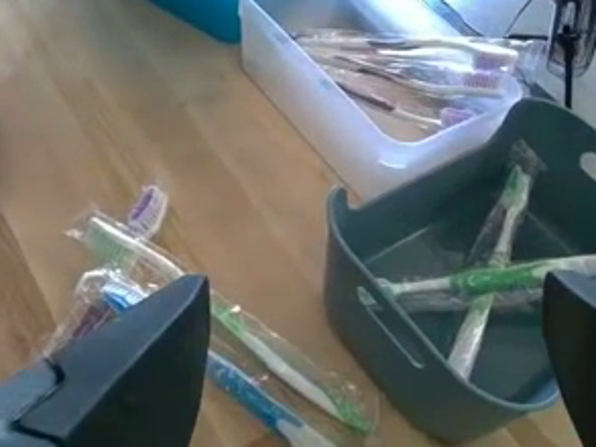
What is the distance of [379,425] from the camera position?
0.340 metres

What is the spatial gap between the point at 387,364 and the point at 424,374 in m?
0.029

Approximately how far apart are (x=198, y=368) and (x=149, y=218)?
0.967ft

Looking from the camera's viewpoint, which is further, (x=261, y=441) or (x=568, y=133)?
(x=568, y=133)

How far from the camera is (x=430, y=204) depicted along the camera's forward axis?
41.2 cm

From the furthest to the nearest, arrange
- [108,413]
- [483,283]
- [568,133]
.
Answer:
[568,133], [483,283], [108,413]

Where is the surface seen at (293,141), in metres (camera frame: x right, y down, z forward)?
(-0.002, -0.058, 0.462)

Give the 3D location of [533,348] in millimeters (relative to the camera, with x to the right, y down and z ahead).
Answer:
(135, 71, 376)

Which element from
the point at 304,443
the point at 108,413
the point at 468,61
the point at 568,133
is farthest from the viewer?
the point at 468,61

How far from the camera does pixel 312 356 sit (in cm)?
36.0

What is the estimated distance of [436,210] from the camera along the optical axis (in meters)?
0.420

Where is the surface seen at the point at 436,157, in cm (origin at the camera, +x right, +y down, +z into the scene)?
(8.5, -4.1, 39.9)

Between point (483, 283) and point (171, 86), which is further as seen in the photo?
point (171, 86)

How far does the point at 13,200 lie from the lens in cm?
38.8

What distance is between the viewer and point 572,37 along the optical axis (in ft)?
5.630

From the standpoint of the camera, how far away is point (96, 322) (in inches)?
13.58

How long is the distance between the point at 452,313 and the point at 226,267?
0.132m

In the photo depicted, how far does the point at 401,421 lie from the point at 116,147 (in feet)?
0.795

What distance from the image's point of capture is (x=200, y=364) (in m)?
0.100

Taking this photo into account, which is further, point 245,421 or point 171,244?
point 171,244

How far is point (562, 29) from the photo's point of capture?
1.766 meters

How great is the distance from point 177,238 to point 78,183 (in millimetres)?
72

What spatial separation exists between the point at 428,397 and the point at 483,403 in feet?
0.122
